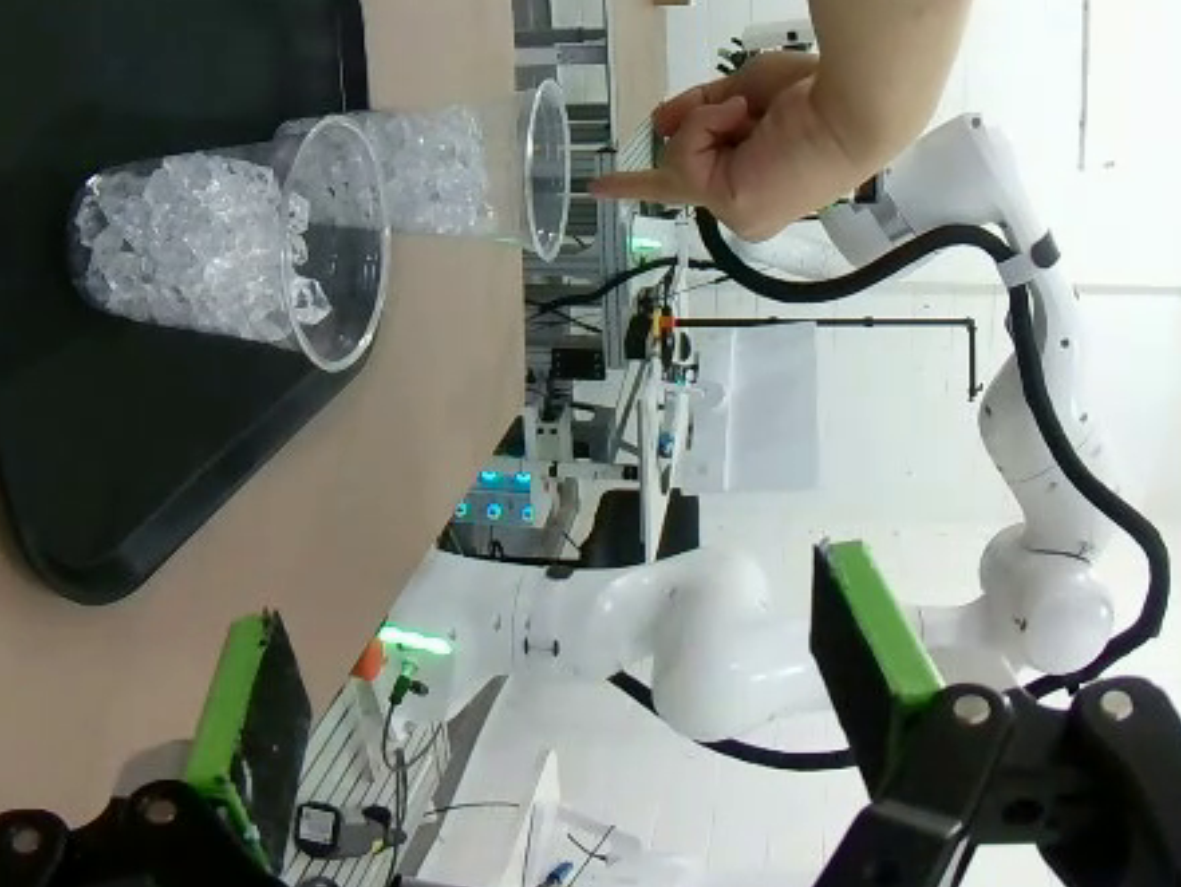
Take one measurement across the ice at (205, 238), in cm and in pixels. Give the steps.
Actual size ≈ 6.5 cm
Edge pixels: (191, 327), (220, 152)
Size in pixels = √((220 − 191)² + (327 − 152)²) = 177 px
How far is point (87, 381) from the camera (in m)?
0.362
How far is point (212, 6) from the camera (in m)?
0.424
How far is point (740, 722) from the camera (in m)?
0.802
